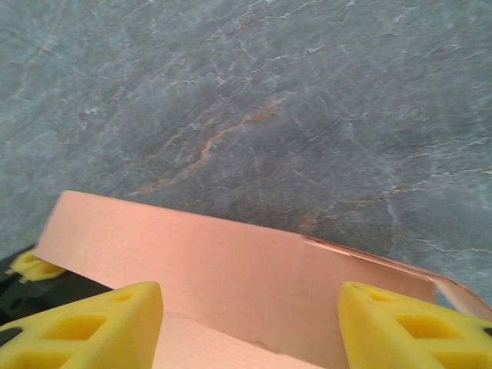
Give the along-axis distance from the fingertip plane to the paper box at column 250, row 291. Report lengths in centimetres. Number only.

0.9

